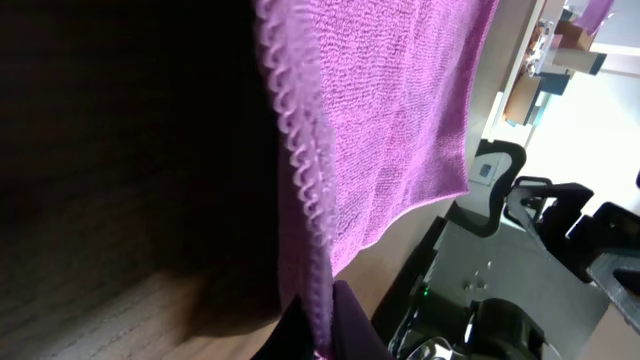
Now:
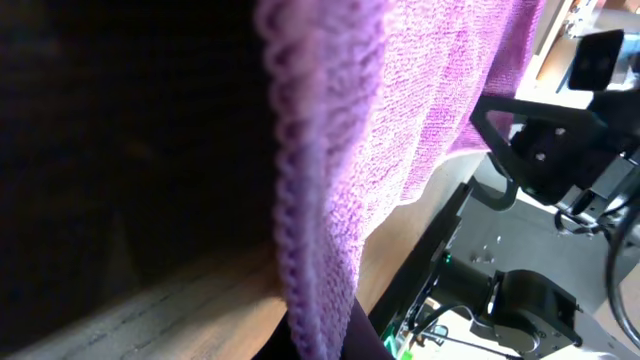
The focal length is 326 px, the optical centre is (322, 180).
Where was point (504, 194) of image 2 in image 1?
[488, 220]
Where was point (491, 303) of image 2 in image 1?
[467, 333]
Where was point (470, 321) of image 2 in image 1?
[449, 351]
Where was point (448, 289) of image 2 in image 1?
[427, 319]
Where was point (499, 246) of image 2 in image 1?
[490, 272]
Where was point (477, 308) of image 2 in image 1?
[455, 338]
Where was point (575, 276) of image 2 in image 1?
[567, 299]
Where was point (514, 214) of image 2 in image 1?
[501, 239]
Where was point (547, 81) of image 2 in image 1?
[514, 114]
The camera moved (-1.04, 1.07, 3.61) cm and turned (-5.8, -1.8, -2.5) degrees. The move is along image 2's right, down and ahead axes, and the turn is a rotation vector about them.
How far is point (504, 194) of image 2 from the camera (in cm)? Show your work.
Match in image 1: (488, 220)
Lens distortion: small
Without the rotation = (488, 220) rotated by (5.8, 1.8, 2.5) degrees = (498, 195)
Shift in x = 498 − 504 = -6 px, too small to triangulate
Depth by eye ≈ 168.2 cm
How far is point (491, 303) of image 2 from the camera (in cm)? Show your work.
Match in image 1: (467, 333)
Lens distortion: small
Without the rotation = (467, 333) rotated by (5.8, 1.8, 2.5) degrees = (467, 302)
Shift in x = 467 − 491 = -24 px
Pixels from centre = 467 − 322 = 145 px
Depth = (focal length × move right − pixels from centre × move ahead) ÷ shift = (326 × (-1.04) − 145 × 3.61) ÷ (-24) = (-339.04 − 523.45) ÷ (-24) = -862.49 ÷ (-24) = 35.9 cm
